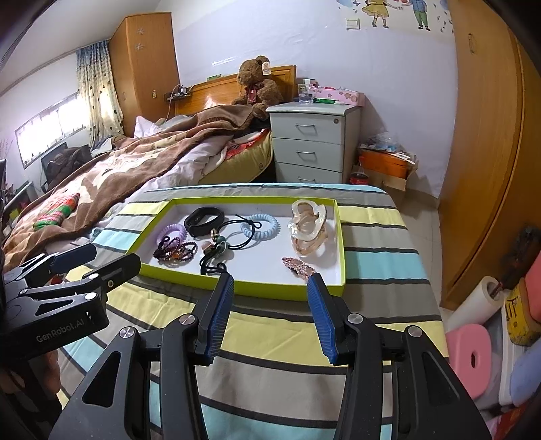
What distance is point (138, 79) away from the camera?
1.390 meters

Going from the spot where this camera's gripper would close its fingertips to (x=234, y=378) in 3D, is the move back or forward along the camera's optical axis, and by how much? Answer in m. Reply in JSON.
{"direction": "forward", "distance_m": 0.019}

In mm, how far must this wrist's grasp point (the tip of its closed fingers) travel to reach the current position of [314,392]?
109

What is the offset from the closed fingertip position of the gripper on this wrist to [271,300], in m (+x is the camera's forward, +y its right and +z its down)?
(0.082, 0.001, 0.040)

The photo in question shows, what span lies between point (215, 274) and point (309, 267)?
11.2 cm

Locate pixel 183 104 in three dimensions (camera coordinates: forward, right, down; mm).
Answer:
(1781, -900, -1287)

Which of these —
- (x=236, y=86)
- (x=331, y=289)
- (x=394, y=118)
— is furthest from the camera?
(x=236, y=86)

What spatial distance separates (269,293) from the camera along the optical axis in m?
0.203

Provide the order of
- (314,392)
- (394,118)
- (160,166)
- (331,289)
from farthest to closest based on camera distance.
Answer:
1. (394,118)
2. (160,166)
3. (331,289)
4. (314,392)

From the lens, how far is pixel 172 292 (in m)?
0.226

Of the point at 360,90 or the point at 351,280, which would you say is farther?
the point at 360,90

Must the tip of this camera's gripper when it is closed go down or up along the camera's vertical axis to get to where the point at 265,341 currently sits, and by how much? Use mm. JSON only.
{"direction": "down", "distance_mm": 71}

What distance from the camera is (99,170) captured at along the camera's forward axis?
0.892 m

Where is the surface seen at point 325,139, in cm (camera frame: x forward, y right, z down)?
(88.5, 26.4, -41.0)

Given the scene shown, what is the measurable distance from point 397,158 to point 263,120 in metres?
0.776

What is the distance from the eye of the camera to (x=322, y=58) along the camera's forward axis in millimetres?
993

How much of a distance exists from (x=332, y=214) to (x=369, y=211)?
71mm

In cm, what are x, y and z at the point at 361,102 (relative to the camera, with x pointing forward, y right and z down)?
(98.7, 55.0, -74.2)

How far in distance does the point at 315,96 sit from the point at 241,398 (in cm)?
129.6

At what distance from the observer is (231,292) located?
109 millimetres

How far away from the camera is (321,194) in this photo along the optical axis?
0.365 metres

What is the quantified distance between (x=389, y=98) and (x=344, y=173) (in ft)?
2.017

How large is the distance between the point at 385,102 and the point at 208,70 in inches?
61.92

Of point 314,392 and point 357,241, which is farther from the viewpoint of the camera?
point 357,241

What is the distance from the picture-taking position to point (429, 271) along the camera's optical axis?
0.742 meters

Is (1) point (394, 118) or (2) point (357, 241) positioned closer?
(2) point (357, 241)

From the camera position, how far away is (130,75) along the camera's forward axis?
4.440 feet
